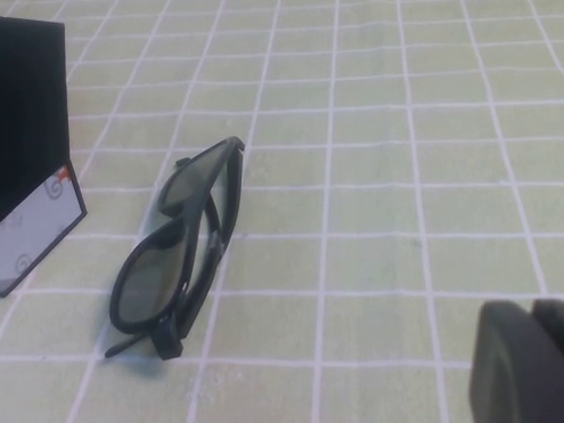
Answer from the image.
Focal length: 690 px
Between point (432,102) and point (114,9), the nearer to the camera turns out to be point (432,102).
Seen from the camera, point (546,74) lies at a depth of 0.472 metres.
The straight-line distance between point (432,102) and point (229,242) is 0.178 metres.
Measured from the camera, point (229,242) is 0.359 metres away.
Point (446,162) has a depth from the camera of 0.402 metres.
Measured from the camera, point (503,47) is 0.506 metres away.
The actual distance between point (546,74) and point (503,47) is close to 0.047 metres.
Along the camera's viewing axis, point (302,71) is 0.496 metres out.
